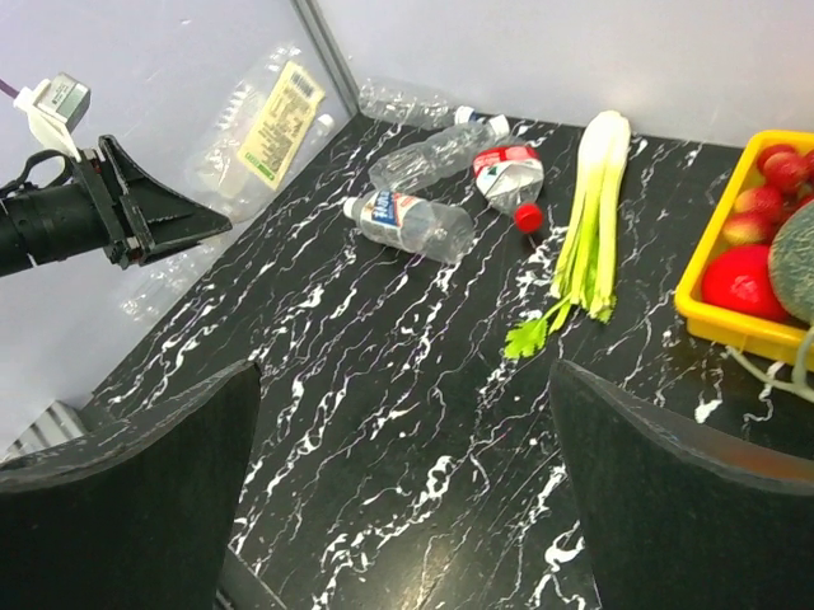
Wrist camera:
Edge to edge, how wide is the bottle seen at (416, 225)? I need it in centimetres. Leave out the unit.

6.6

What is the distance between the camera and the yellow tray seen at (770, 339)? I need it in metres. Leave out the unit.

0.408

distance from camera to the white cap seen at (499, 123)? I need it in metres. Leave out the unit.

0.709

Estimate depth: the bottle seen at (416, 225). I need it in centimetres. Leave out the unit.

61.8

